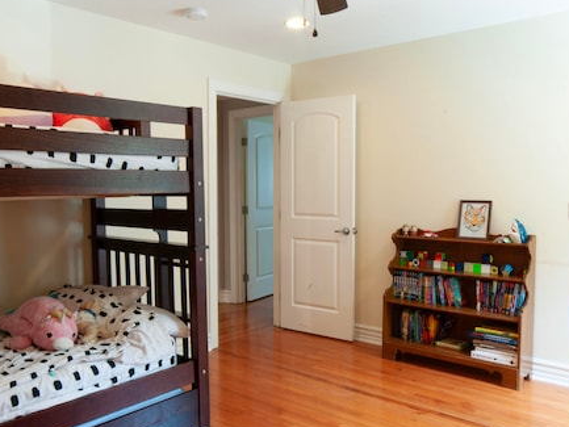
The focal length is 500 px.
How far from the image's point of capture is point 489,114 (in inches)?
130

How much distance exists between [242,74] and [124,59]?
998 millimetres

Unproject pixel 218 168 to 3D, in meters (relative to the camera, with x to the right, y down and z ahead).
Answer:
(-0.70, -0.48, 5.46)

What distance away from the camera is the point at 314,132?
4046mm

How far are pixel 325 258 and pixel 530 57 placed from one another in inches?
81.9

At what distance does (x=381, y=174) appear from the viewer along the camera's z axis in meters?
3.85

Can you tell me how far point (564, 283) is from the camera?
9.97 ft

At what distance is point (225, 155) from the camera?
17.6 feet

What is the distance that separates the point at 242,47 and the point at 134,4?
1.06 meters

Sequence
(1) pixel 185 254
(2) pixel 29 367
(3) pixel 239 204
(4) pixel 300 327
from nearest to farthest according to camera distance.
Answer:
(2) pixel 29 367, (1) pixel 185 254, (4) pixel 300 327, (3) pixel 239 204

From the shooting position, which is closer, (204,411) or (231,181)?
(204,411)

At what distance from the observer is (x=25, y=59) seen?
2.83 meters

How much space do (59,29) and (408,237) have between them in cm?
255

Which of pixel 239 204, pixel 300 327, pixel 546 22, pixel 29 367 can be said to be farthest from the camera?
pixel 239 204

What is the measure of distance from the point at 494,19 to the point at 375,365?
2426mm

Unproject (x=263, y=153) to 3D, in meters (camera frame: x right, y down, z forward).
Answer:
(-0.22, -0.66, 5.48)

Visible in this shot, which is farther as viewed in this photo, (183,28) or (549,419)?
(183,28)

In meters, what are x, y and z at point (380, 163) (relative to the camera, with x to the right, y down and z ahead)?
(0.75, -0.39, 3.85)

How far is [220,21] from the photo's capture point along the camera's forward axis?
3.21m

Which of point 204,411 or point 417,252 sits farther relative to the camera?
point 417,252

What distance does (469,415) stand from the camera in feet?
8.71

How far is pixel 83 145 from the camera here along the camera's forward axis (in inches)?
80.2

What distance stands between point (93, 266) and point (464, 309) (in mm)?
2382
